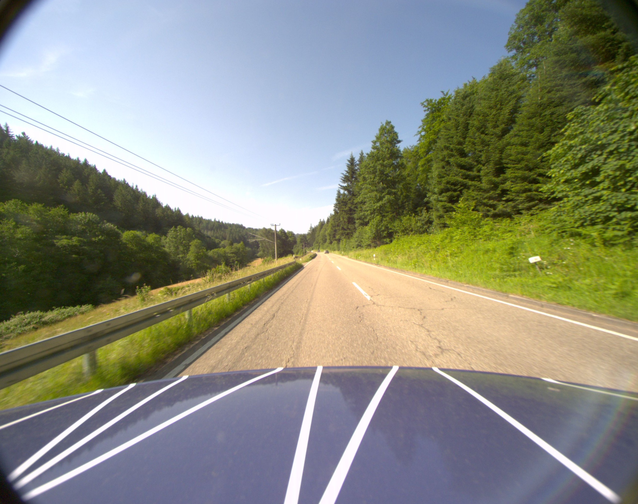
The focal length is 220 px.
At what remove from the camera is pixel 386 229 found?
49.7 m

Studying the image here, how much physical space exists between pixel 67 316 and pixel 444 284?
4591cm

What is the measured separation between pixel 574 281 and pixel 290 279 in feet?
38.8

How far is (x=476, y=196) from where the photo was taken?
24997 mm

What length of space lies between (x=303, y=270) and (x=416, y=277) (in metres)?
10.1

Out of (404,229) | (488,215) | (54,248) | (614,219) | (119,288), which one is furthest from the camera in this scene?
(119,288)

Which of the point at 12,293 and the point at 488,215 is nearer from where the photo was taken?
the point at 488,215

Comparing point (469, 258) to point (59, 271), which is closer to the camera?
point (469, 258)

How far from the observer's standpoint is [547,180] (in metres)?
19.9

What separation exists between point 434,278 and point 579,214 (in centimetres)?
527

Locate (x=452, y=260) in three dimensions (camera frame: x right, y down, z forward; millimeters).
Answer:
(7390, 356, 12559)

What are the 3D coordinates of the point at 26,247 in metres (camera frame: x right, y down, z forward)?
(-55.38, -1.38, 42.23)

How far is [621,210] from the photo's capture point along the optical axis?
247 inches

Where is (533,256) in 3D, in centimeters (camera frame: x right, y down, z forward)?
(779, 9, 819)

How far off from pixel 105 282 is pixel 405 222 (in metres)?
64.9

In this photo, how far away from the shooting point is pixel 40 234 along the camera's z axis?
4900 centimetres

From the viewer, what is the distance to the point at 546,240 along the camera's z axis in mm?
8096

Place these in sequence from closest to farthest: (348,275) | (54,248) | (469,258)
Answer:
(469,258) → (348,275) → (54,248)

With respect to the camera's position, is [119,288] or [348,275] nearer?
[348,275]

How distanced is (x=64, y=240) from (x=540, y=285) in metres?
75.4

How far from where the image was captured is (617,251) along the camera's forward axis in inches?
253

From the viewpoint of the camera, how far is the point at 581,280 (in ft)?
20.4

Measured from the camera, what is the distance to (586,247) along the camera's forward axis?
6811 mm
